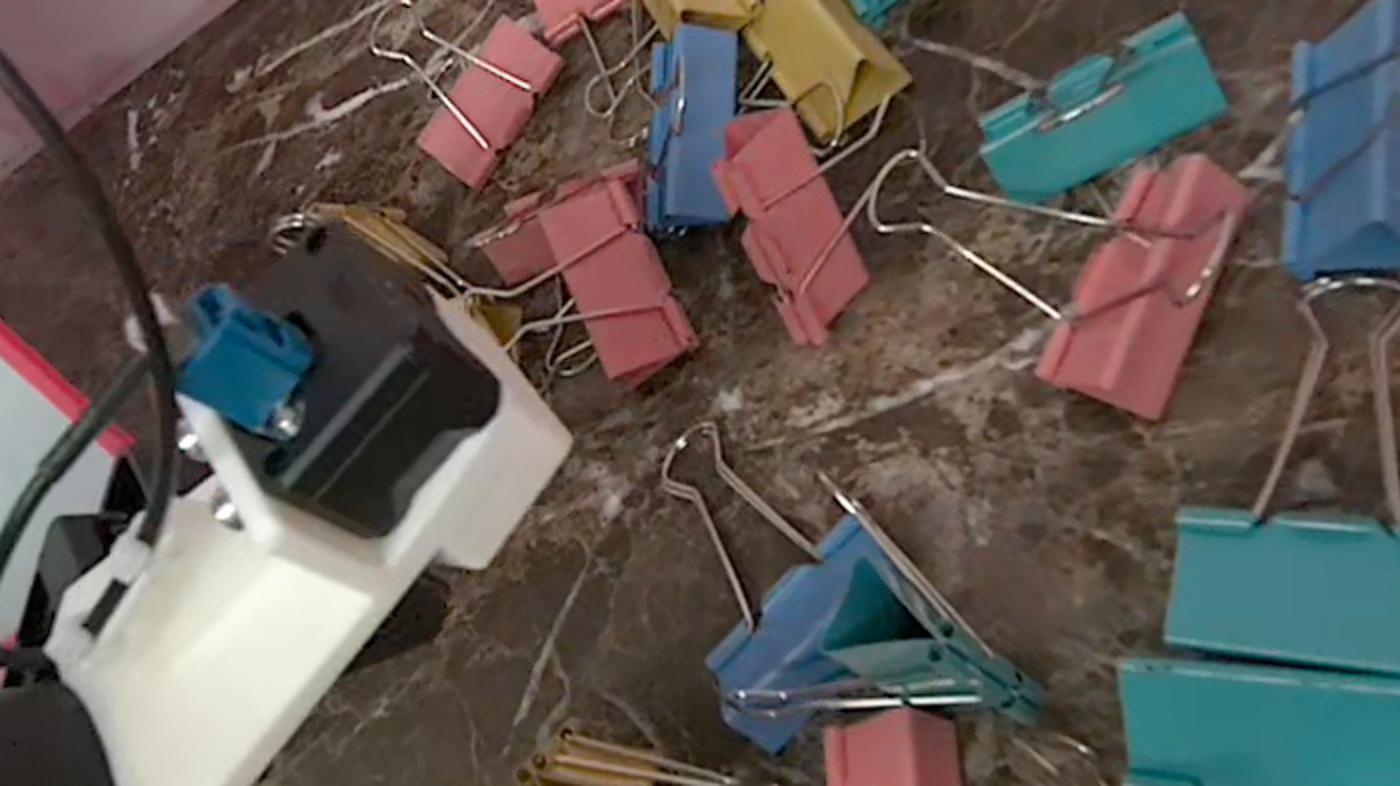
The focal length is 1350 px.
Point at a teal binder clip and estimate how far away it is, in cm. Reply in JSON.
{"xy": [1125, 101], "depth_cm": 30.4}
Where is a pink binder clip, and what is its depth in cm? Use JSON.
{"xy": [805, 251], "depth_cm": 33.4}
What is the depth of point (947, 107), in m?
0.356
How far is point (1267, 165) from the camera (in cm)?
30.0
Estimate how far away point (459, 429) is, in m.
0.220
